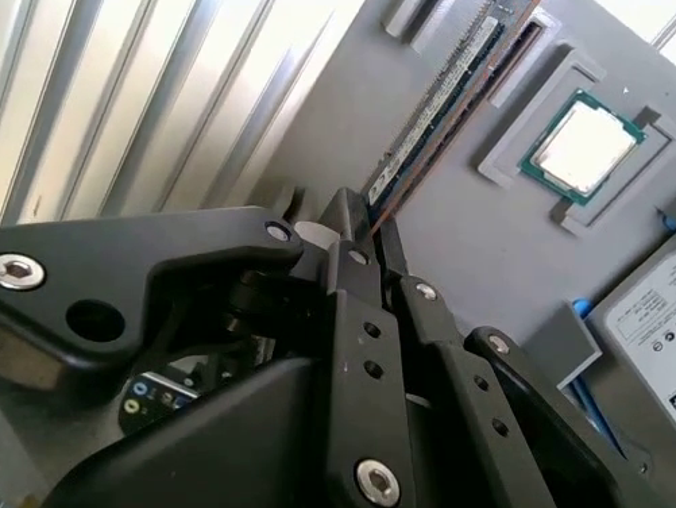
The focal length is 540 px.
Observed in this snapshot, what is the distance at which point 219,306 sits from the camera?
10.4 centimetres

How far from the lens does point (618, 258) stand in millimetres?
252

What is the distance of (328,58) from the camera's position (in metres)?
0.211

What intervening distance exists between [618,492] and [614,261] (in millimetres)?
190

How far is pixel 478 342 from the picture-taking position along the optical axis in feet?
0.384

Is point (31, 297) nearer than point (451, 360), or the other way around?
point (31, 297)

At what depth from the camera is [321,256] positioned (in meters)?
0.127

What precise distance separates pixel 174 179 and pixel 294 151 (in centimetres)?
5.8

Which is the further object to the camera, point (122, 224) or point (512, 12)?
point (512, 12)

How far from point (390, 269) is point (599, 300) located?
0.579 feet

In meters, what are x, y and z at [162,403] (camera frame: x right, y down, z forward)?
(-0.091, 0.078, 0.278)

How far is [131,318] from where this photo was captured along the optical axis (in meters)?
0.069

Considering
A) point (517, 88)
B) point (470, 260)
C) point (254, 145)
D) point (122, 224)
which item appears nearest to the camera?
point (122, 224)

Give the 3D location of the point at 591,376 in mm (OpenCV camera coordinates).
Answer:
(116, 56, 245)

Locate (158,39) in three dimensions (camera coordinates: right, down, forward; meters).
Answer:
(-0.072, -0.086, 0.211)

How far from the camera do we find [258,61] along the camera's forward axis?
0.214 metres

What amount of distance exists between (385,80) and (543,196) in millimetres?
88

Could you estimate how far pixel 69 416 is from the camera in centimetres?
6.5

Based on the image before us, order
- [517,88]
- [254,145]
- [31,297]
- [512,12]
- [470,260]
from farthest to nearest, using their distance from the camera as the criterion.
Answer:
[470,260], [254,145], [517,88], [512,12], [31,297]

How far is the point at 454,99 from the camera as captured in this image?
0.131m

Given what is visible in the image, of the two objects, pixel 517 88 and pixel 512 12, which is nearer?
pixel 512 12

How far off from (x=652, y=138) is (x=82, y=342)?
22.6 centimetres

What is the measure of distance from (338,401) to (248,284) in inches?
1.65
